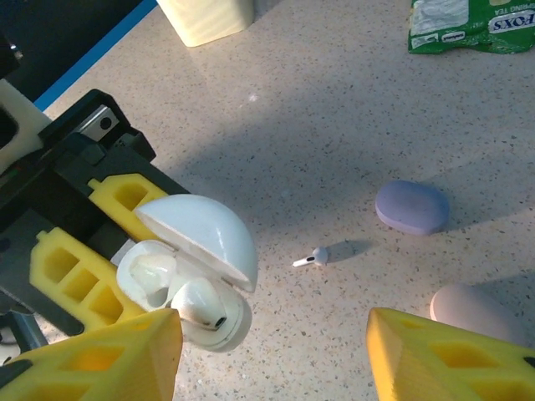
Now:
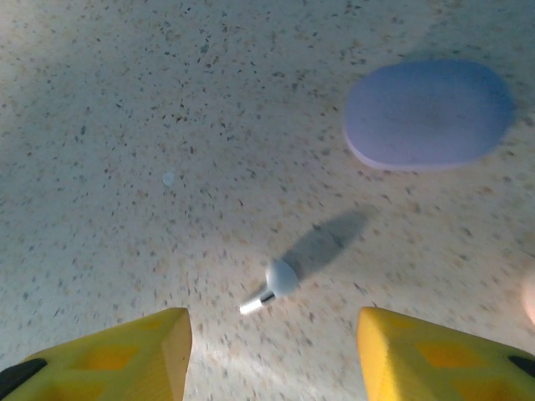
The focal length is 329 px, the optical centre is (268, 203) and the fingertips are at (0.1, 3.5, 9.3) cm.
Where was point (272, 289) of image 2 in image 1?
[314, 256]
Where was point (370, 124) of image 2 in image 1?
[386, 199]
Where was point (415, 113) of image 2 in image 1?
[407, 201]
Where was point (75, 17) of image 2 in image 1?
[272, 109]
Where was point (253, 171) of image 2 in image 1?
[327, 205]
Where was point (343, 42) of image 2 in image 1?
[392, 166]
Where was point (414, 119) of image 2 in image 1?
[405, 204]
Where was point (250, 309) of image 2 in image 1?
[298, 264]
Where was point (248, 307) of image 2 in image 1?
[298, 263]
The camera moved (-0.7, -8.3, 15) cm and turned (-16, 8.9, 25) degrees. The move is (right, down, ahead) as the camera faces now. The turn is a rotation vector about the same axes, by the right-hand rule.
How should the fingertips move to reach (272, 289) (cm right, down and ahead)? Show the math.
Same point in image 1: (314, 256)
Lens distortion: small
Corrected for the turn = (314, 256) rotated by (16, -8.9, -25) degrees = (262, 153)
Parallax in y = 153 - 289 = -136 px
Pixels from centre = 153 - 203 = -50 px
Depth = (focal length * move down - pixels from centre * move ahead) / parallax = (329 * (-8.3) - (-50) * 15) / (-136) = (-2730.7 - (-750)) / (-136) = -1980.7 / (-136) = 14.6 cm
Right of the camera = (x - centre x) * depth / focal length = (272 - 268) * 14.6 / 329 = 0.2 cm
Down from the camera = (y - centre y) * depth / focal length = (289 - 203) * 14.6 / 329 = 3.8 cm
From the fingertips = (right, down, depth) - fingertips = (0.2, 3.8, 14.6) - (0.1, 3.5, 9.3) = (0.1, 0.3, 5.3) cm
Between the fingers? no
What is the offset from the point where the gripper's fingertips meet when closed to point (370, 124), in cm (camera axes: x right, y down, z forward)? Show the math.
Same point in image 1: (386, 199)
Lens distortion: small
Corrected for the turn = (386, 199) rotated by (16, -8.9, -25) degrees = (305, 69)
Parallax in x = 305 - 370 = -65 px
Pixels from centre = 305 - 268 = 37 px
Depth = (focal length * move right - pixels from centre * move ahead) / parallax = (329 * (-0.7) - 37 * 15) / (-65) = (-230.3 - 555) / (-65) = -785.3 / (-65) = 12.1 cm
Right of the camera = (x - centre x) * depth / focal length = (370 - 268) * 12.1 / 329 = 3.8 cm
Down from the camera = (y - centre y) * depth / focal length = (124 - 203) * 12.1 / 329 = -2.9 cm
From the fingertips = (right, down, depth) - fingertips = (3.8, -2.9, 12.1) - (0.1, 3.5, 9.3) = (3.7, -6.4, 2.8) cm
Between the fingers? no
